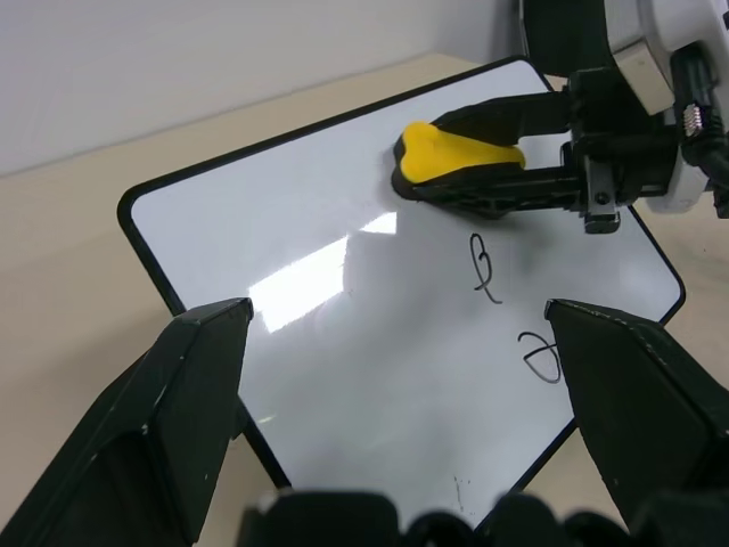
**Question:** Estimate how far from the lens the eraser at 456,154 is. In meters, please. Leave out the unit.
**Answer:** 0.224

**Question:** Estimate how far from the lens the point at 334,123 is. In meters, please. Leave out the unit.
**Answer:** 0.226

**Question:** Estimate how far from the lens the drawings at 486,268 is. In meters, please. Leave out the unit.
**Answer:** 0.236

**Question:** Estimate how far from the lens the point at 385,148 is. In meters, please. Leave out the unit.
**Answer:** 0.234

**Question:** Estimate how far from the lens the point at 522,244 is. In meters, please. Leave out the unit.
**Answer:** 0.250

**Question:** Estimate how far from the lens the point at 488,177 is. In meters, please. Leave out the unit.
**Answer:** 0.205

